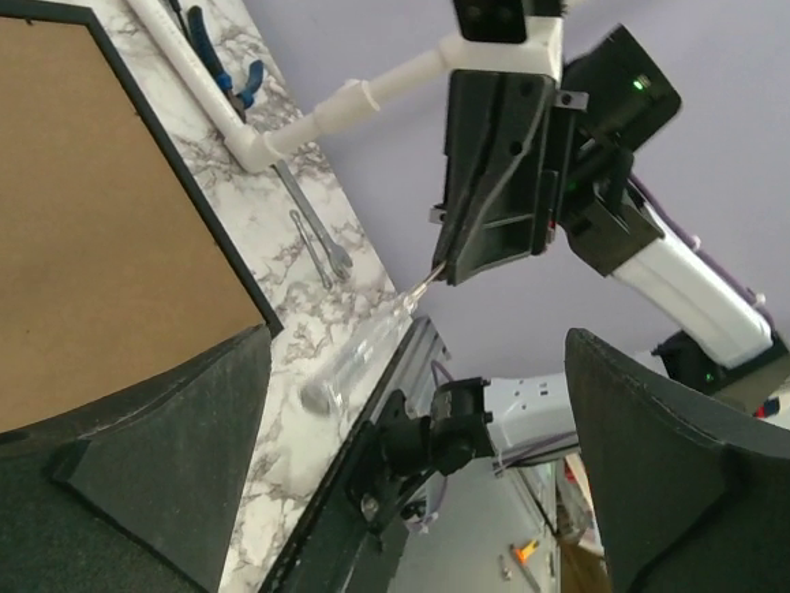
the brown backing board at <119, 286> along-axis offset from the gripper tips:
164 mm
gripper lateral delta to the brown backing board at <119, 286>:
left by 232 mm
